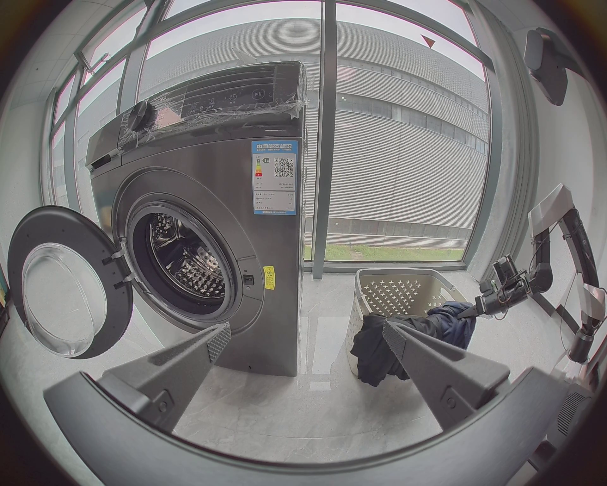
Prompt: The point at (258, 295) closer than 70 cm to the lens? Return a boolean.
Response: true

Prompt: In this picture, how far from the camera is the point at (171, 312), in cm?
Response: about 38.8 cm

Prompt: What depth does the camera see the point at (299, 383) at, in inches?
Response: about 19.0 in

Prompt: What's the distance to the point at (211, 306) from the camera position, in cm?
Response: about 40.5 cm

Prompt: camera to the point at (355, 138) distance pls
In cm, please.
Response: about 85.5 cm

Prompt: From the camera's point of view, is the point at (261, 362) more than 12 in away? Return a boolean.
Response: true

